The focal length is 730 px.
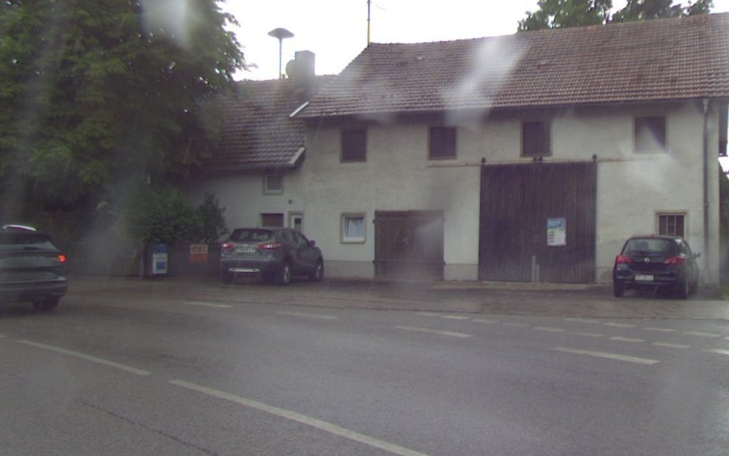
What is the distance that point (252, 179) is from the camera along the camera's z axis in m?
26.2

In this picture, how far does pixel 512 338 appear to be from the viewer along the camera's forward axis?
9.97 m

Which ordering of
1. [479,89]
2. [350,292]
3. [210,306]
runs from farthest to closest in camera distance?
[479,89]
[350,292]
[210,306]

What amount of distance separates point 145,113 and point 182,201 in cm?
266

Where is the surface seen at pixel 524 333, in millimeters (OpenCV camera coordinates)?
(2305, 1476, 10330)

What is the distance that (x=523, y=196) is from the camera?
2189 centimetres

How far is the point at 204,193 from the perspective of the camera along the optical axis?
27031 mm

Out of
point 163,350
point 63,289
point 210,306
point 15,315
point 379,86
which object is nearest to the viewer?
point 163,350

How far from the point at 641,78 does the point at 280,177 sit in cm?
1235

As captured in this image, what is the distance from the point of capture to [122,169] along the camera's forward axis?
80.8 feet

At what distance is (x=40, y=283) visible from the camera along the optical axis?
13073 millimetres

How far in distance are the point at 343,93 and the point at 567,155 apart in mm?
8455

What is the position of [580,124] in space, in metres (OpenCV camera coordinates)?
(6.49, -3.02, 21.28)

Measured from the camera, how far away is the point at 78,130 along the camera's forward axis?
69.0 ft

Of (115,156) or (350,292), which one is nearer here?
(350,292)

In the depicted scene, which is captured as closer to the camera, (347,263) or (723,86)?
(723,86)

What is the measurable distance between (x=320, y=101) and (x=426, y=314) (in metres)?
14.0

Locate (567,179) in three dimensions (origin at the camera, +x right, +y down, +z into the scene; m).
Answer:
(6.08, -1.40, 21.30)

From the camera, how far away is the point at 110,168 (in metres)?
21.5

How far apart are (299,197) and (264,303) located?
9301 millimetres

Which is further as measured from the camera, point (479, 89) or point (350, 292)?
point (479, 89)

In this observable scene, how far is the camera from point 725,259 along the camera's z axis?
1990 cm

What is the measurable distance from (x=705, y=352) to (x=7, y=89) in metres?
19.4
